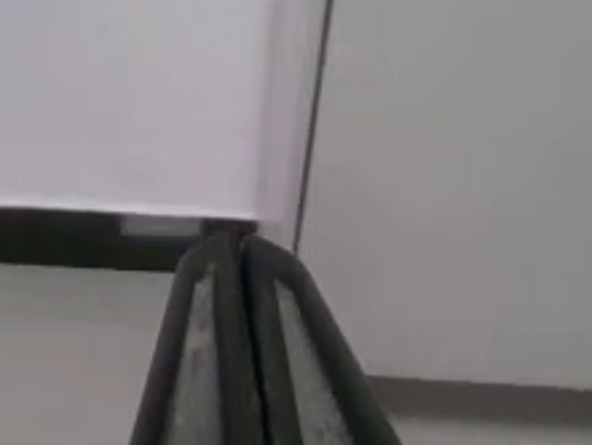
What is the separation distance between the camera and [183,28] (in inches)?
26.38

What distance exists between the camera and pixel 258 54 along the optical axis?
68.9 cm

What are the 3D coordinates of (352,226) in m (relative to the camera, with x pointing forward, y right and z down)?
(0.504, 0.029, 0.003)

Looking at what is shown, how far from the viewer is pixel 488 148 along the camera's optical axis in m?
0.48

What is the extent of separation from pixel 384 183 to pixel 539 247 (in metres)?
0.10

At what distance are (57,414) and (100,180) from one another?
0.20 m

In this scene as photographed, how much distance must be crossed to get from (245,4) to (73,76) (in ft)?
0.48

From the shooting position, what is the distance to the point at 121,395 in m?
0.68

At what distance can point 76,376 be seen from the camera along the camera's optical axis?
0.68m

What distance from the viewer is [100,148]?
723 mm

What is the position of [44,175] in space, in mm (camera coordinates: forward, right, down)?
(732, -220, -41)

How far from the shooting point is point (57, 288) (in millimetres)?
749

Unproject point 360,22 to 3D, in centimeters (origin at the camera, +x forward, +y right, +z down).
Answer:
(43.1, 2.7, -9.4)

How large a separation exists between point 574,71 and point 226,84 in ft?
1.02

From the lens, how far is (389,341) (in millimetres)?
563

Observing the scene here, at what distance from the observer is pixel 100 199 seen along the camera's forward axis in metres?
0.75

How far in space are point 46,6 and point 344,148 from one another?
1.002ft
